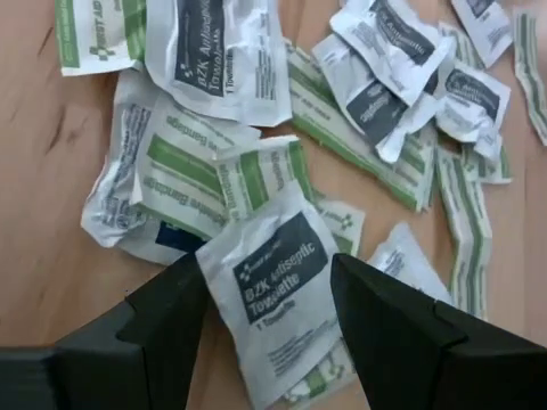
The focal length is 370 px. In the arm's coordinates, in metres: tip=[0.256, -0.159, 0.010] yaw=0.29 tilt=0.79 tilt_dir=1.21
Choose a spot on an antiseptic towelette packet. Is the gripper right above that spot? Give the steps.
Antiseptic towelette packet: pixel (274, 289)
Where the gripper would land: (266, 273)
Error right in the picture: about 0.003 m
Error up in the picture: about -0.005 m
Picture right, in the arm's axes = (cos(yaw), sin(yaw)) = (cos(0.29), sin(0.29)) = (0.958, 0.286)
Picture up, in the arm's axes = (-sin(yaw), cos(yaw)) = (-0.286, 0.958)
Move = error right * picture right + error up * picture up = 0.003 * (0.958, 0.286) + (-0.005) * (-0.286, 0.958) = (0.004, -0.004) m
Target = tip + move = (0.256, -0.159) + (0.004, -0.004) = (0.260, -0.163) m
Distance to move = sqrt(0.004^2 + (-0.004)^2) = 0.006 m
Lined up (within 0.02 m)? 0.006 < 0.02, so yes
